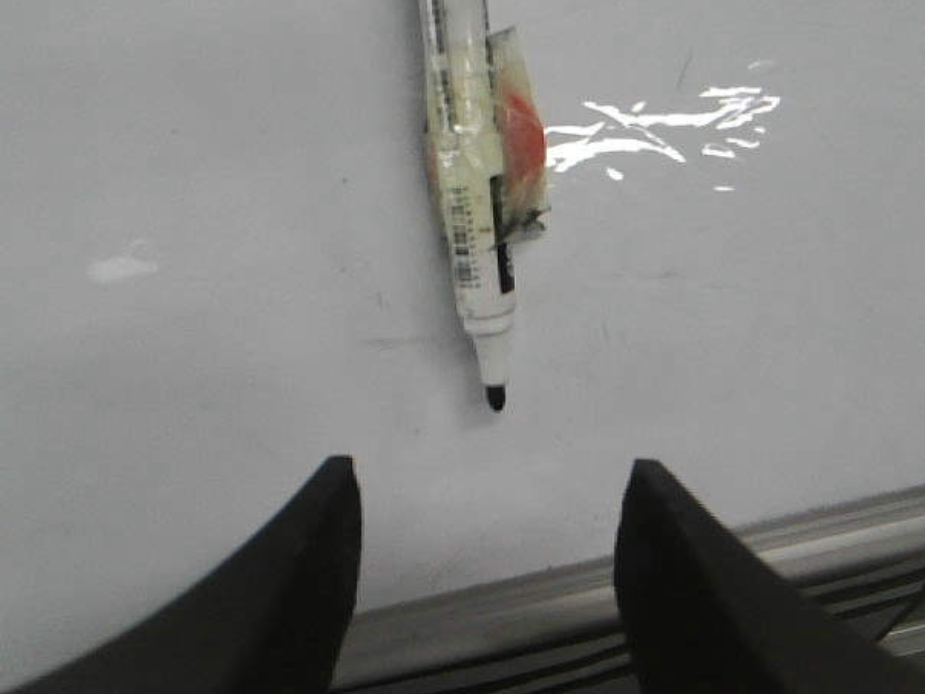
Question: To line the hand up with the uncapped black marker at 467,160, how far left or right, and how far up or down? (Unit: centimeters) A rough figure will do. Reply in plain English.
Answer: Shift it 0 cm to the left and 4 cm up.

Question: How far ahead along the tool axis is the uncapped black marker at 467,160 from the TCP? (Unit: centimeters) A rough figure will do. Reply in plain English.
Answer: It's 7 cm.

